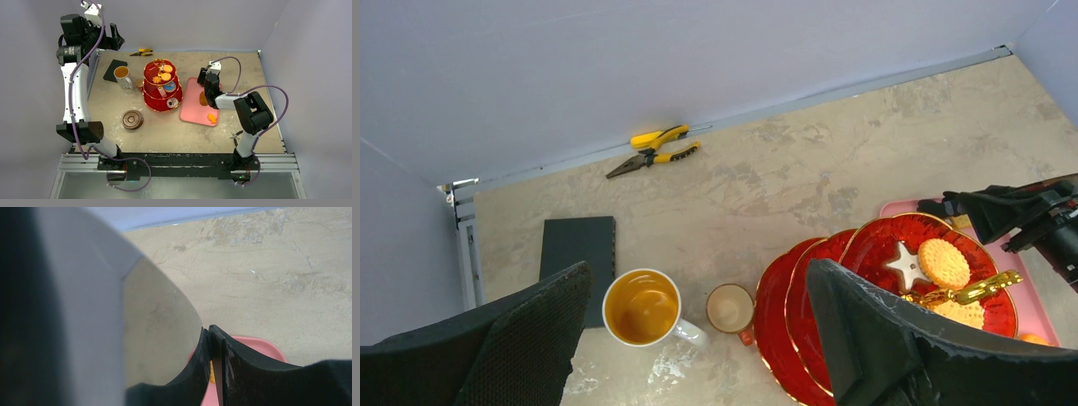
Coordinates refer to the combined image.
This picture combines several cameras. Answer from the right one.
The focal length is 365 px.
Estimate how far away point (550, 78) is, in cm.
47.7
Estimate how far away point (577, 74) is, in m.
0.486
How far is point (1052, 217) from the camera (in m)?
0.401
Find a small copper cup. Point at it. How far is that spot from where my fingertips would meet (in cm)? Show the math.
Where the fingertips would meet: at (704, 268), depth: about 14.8 cm
Small copper cup: at (730, 307), depth: about 52.2 cm
Ahead = object depth - fingertip depth = 52.2 - 14.8 = 37.4 cm
Right of the fingertips: about 1.6 cm
Down from the fingertips: about 12.0 cm
Straight-line distance = sqrt(ahead^2 + right^2 + down^2) = sqrt(37.4^2 + 1.6^2 + 12.0^2) = 39.3 cm
